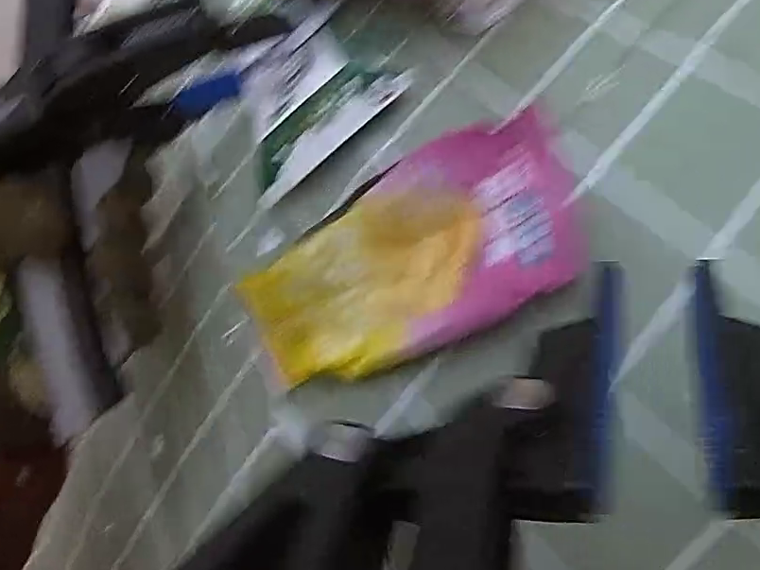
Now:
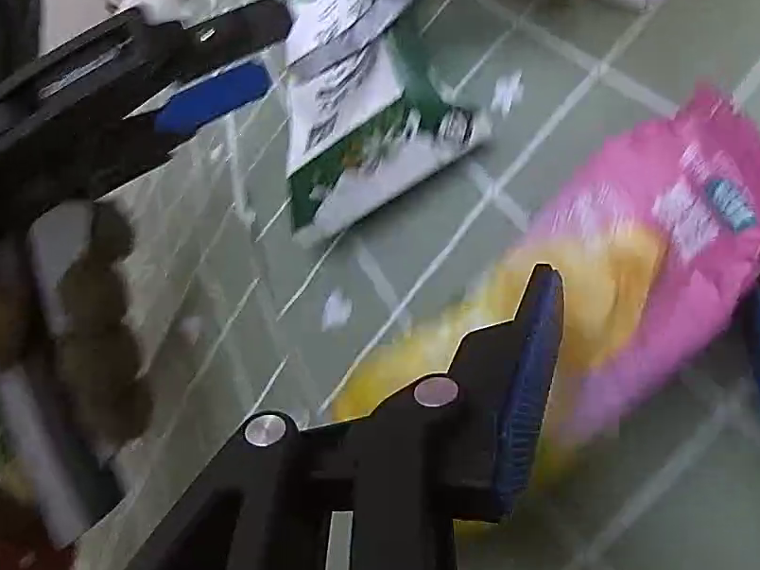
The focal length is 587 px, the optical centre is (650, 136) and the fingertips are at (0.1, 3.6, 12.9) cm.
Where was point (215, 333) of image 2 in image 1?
[182, 263]
